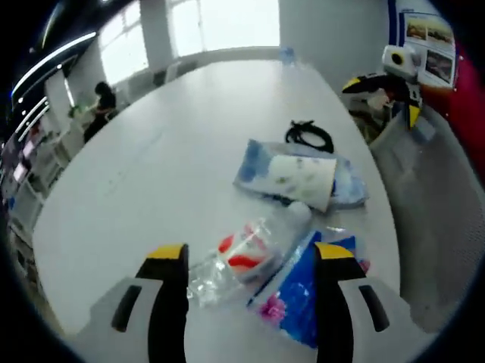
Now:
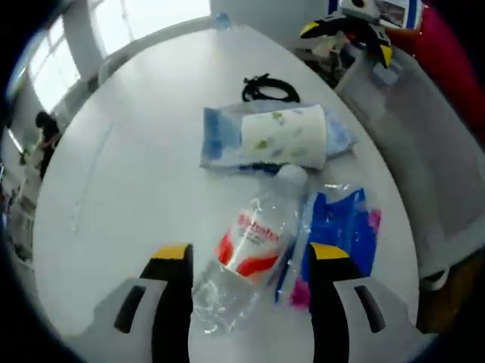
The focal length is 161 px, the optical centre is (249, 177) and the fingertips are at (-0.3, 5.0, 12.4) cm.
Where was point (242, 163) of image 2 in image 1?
[264, 191]
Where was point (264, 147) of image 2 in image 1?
[283, 183]
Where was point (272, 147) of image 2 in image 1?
[288, 184]
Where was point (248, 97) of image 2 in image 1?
[290, 139]
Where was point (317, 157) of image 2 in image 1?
[321, 201]
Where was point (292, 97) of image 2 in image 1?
[328, 147]
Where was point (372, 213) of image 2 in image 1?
[361, 263]
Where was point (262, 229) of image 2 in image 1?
[258, 240]
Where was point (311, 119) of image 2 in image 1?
[323, 169]
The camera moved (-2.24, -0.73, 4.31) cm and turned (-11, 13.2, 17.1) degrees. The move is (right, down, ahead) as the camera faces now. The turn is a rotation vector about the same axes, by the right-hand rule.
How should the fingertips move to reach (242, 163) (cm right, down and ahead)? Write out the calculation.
Same point in image 1: (264, 191)
Lens distortion: too large to triangulate
Estimated depth ≈ 19.4 cm
Right of the camera = (x - centre x) * depth / focal length = (242 - 249) * 19.4 / 161 = -0.8 cm
Down from the camera = (y - centre y) * depth / focal length = (163 - 177) * 19.4 / 161 = -1.7 cm
Offset = (right, down, depth) - fingertips = (-0.8, -1.7, 19.4) - (-0.3, 5.0, 12.4) = (-0.5, -6.7, 7.0) cm
Between the fingers? no
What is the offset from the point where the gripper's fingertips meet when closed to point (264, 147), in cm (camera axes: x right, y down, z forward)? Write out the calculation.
Same point in image 1: (283, 183)
Lens distortion: small
Corrected for the turn = (283, 183) rotated by (11, -13.2, -17.1) degrees = (242, 148)
Shift in x = 242 - 264 = -22 px
Pixels from centre = 242 - 249 = -7 px
Depth = (focal length * move right - pixels from centre * move ahead) / shift = (161 * (-2.24) - (-7) * 4.31) / (-22) = (-360.64 - (-30.17)) / (-22) = -330.47 / (-22) = 15.0 cm
Right of the camera = (x - centre x) * depth / focal length = (264 - 249) * 15.0 / 161 = 1.4 cm
Down from the camera = (y - centre y) * depth / focal length = (147 - 177) * 15.0 / 161 = -2.8 cm
Offset = (right, down, depth) - fingertips = (1.4, -2.8, 15.0) - (-0.3, 5.0, 12.4) = (1.7, -7.8, 2.6) cm
Between the fingers? no
